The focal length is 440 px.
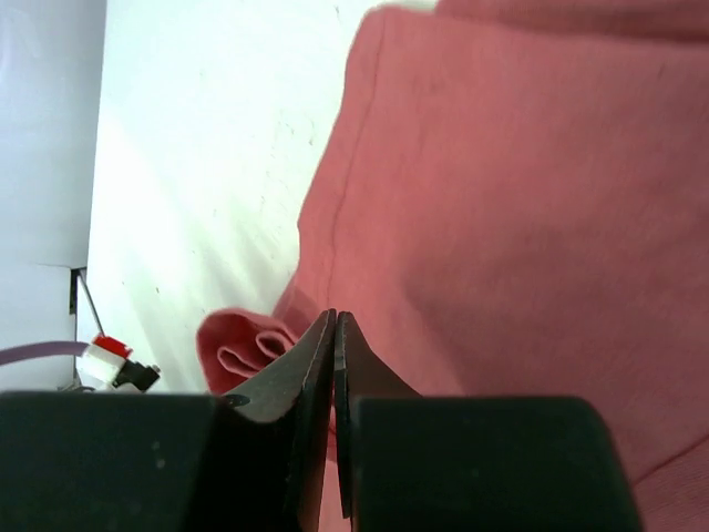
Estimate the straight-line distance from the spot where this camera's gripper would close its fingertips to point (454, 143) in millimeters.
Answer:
76

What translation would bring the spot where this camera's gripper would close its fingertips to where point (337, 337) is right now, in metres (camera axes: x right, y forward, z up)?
(0.001, -0.030, -0.001)

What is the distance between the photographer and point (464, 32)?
14.7cm

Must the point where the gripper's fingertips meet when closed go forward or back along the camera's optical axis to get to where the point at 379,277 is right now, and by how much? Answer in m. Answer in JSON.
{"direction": "forward", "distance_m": 0.038}

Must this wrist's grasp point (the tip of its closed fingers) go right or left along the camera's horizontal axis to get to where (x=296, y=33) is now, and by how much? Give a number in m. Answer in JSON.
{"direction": "left", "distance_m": 0.023}

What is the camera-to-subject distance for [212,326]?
0.688ft

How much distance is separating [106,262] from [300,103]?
454 millimetres

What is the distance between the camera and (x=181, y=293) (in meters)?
0.373

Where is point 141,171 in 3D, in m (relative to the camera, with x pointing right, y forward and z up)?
(-0.208, 0.420, 0.099)

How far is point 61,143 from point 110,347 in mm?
464

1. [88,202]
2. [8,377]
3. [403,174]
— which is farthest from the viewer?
[8,377]

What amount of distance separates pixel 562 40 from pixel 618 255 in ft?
0.211

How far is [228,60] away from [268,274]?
0.139 metres

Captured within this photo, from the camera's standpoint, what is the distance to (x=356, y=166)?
194mm

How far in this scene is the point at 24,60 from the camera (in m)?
0.476

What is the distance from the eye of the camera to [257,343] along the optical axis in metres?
0.207

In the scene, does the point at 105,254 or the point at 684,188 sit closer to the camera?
the point at 684,188

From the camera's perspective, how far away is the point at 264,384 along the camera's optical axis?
0.281 ft

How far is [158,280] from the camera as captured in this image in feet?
1.350

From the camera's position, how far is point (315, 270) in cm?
22.2

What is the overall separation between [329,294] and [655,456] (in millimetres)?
143

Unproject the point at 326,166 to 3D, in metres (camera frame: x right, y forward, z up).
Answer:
(-0.014, 0.209, 0.051)

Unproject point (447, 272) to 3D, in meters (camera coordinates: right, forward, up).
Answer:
(0.034, 0.159, 0.000)

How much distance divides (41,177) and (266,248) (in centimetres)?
48.5

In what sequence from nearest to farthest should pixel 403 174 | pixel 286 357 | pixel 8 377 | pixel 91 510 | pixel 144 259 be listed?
pixel 91 510, pixel 286 357, pixel 403 174, pixel 144 259, pixel 8 377

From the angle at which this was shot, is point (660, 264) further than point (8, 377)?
No

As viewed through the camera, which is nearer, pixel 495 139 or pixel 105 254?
pixel 495 139
